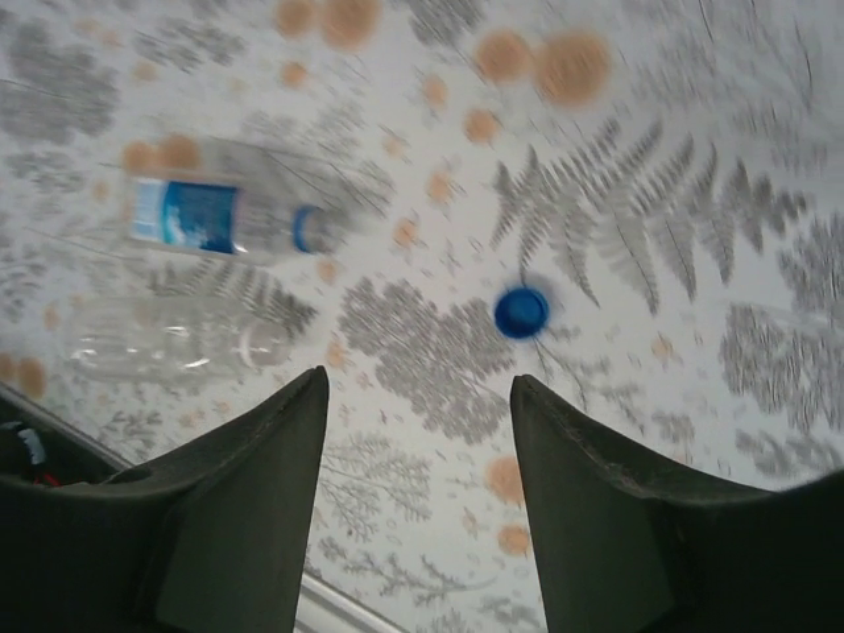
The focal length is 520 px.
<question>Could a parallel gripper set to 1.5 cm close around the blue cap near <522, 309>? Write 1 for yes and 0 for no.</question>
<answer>0</answer>
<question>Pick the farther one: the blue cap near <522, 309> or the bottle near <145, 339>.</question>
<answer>the bottle</answer>
